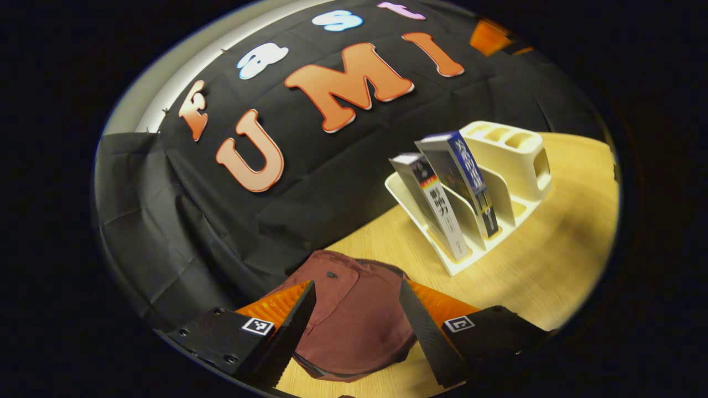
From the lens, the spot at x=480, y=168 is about 11.5 inches away.
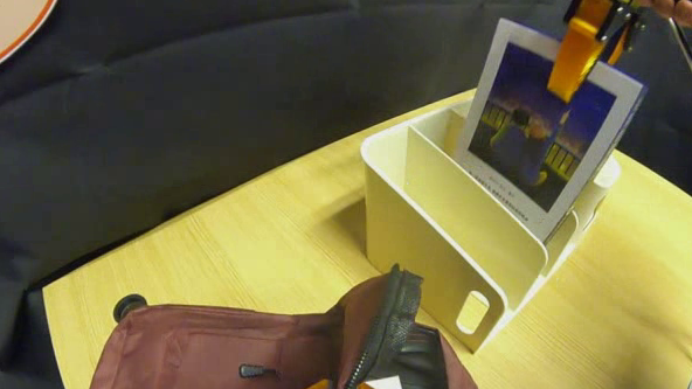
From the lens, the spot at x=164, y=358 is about 11.6 inches away.
